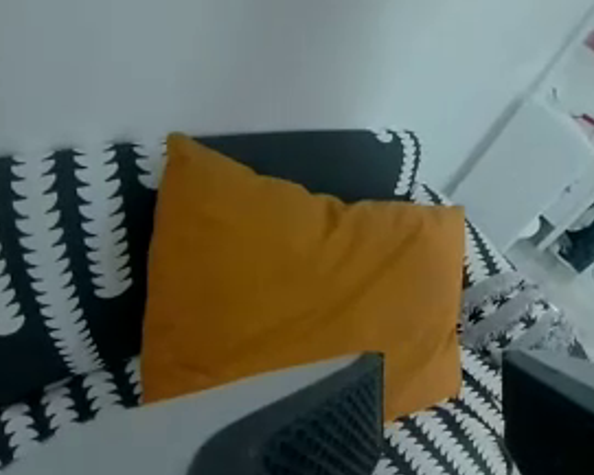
**Camera-wise, the surface at (332, 84) or the surface at (553, 379), which is closer?**
Should be the surface at (553, 379).

**the depth at the surface at (323, 445) in m?**
About 0.090 m.

**What is the distance between the camera and the surface at (511, 239) in m?**
The surface at (511, 239) sits about 0.955 m away.

**Could you check which is nearer to the camera, the surface at (573, 230) or the surface at (424, 40)?**
The surface at (424, 40), it seems.

**Depth reading at the surface at (478, 432) in m?**
Maybe 0.533 m.

**How far apart are the surface at (511, 239) and the surface at (553, 379) in real space, point to point in m?**
Roughly 1.092 m.

